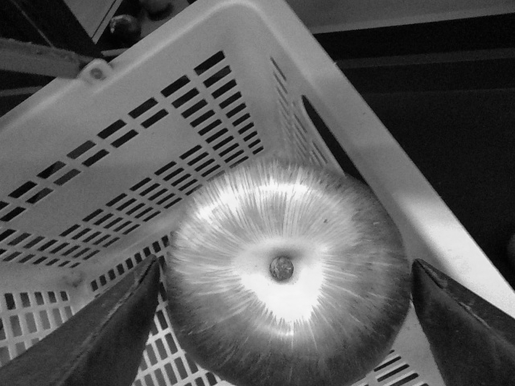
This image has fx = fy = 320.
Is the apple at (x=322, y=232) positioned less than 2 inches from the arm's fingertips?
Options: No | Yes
Yes
